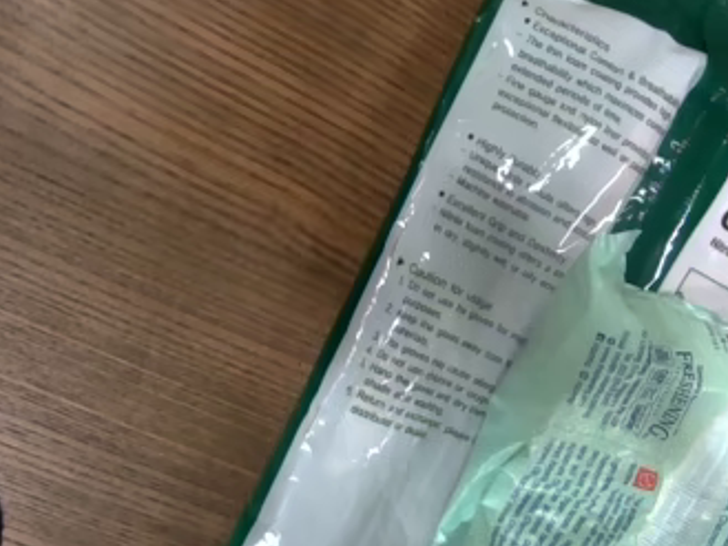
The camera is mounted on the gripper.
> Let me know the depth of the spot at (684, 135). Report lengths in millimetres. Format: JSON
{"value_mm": 177}
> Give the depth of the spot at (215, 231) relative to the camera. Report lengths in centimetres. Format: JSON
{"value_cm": 17.6}
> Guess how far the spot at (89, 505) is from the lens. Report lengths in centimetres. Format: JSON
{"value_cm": 18.2}
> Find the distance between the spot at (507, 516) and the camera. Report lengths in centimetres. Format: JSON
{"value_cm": 16.0}
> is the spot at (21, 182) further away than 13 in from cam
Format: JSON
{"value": false}
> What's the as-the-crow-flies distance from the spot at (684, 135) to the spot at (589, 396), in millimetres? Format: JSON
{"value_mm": 73}
